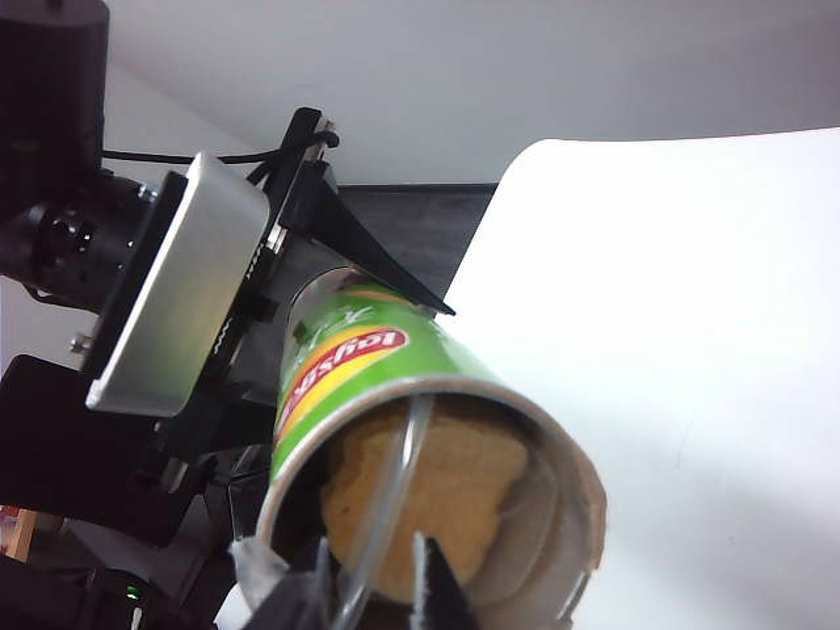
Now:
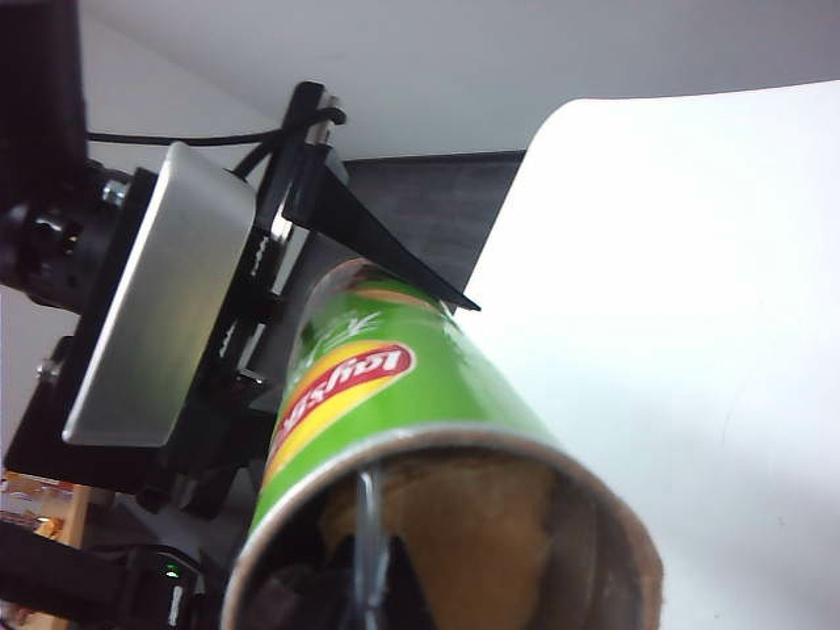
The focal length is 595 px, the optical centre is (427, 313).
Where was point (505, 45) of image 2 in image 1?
[479, 84]
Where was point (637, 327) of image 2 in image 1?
[596, 351]
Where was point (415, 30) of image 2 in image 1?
[393, 64]
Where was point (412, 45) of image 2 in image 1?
[390, 78]
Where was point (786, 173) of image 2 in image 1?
[733, 214]
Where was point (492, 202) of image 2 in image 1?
[461, 233]
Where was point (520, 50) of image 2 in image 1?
[493, 89]
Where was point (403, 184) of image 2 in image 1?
[374, 211]
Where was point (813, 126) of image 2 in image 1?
[757, 173]
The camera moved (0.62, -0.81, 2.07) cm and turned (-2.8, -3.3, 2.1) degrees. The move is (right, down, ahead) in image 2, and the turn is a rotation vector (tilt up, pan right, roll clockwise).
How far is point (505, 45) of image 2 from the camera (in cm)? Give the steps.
Match in image 1: (479, 84)
Lens distortion: small
Corrected for the turn = (479, 84) rotated by (2.8, 3.3, -2.1) degrees = (506, 46)
Shift in x = 506 - 505 = 1 px, too small to triangulate
Estimated depth ≈ 130.0 cm
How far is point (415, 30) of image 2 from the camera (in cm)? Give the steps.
Match in image 1: (393, 64)
Lens distortion: small
Corrected for the turn = (393, 64) rotated by (2.8, 3.3, -2.1) degrees = (417, 30)
Shift in x = 417 - 415 = 2 px, too small to triangulate
Estimated depth ≈ 141.4 cm
